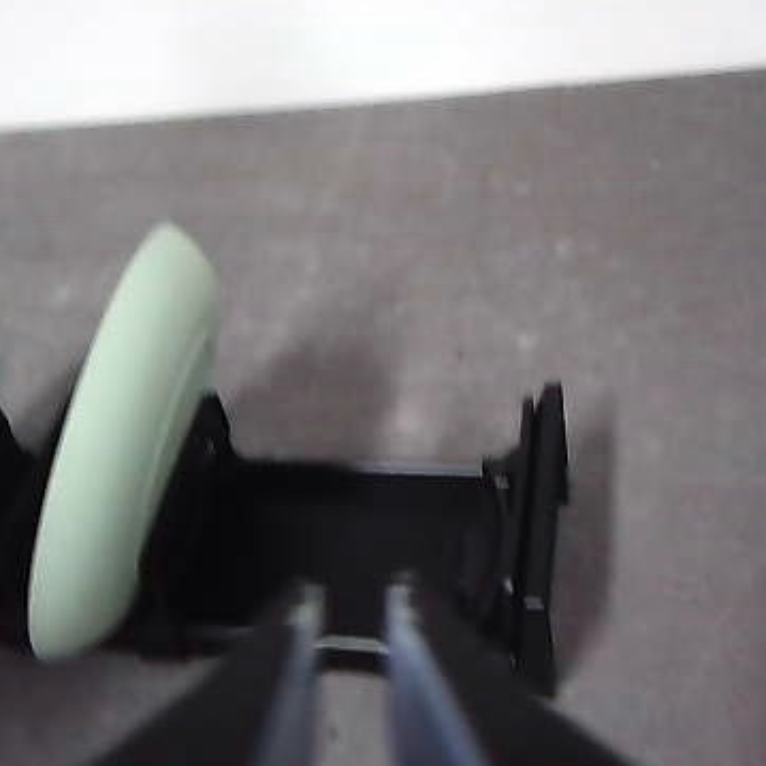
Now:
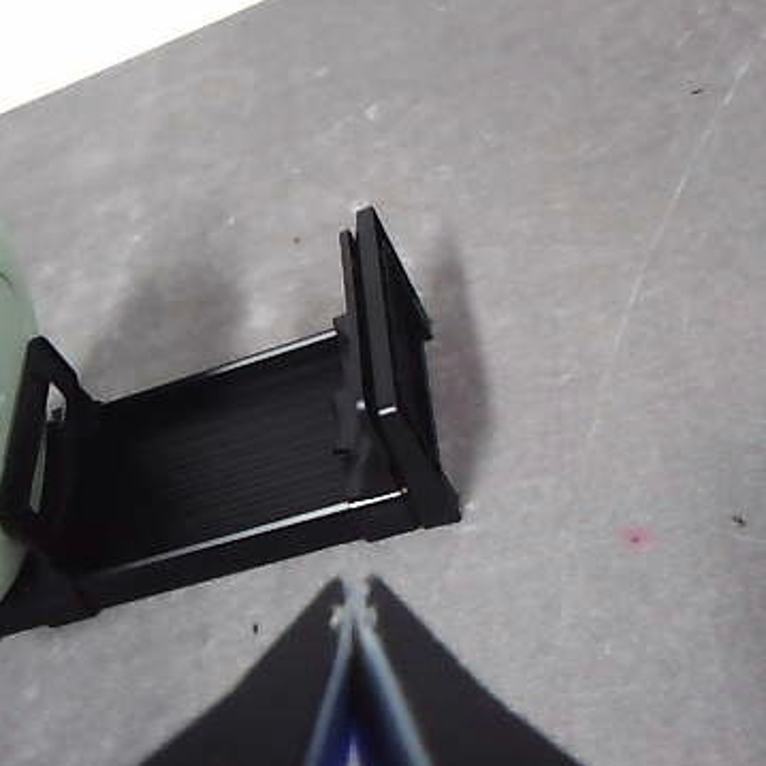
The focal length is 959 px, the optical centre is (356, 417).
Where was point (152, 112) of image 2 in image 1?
[349, 168]
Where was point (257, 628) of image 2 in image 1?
[334, 733]
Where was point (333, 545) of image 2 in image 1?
hidden
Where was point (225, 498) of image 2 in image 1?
[334, 592]
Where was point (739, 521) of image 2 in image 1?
out of view
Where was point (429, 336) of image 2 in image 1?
[566, 501]
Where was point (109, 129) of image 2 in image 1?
[304, 170]
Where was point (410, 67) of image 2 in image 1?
[610, 215]
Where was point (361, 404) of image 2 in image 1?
[506, 582]
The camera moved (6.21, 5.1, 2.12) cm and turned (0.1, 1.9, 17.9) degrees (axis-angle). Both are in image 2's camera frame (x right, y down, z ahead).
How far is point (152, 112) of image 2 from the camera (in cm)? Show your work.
In image 1: (349, 168)
Lens distortion: small
With the camera's turn undone = (349, 168) rotated by (-0.1, -1.9, -17.9) degrees = (242, 188)
Shift in x = 242 - 152 = 90 px
Pixels from centre = 242 - 356 = -114 px
Depth = (focal length * move right - pixels from centre * move ahead) / shift = (959 * 6.21 - (-114) * 2.12) / 90 = (5955.39 - (-241.68)) / 90 = 6197.07 / 90 = 68.9 cm
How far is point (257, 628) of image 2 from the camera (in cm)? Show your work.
In image 1: (334, 733)
Lens distortion: small
With the camera's turn undone = (334, 733) rotated by (-0.1, -1.9, -17.9) degrees = (401, 731)
Shift in x = 401 - 257 = 144 px
Pixels from centre = 401 - 356 = 45 px
Depth = (focal length * move right - pixels from centre * move ahead) / shift = (959 * 6.21 - 45 * 2.12) / 144 = (5955.39 - 95.4) / 144 = 5859.99 / 144 = 40.7 cm
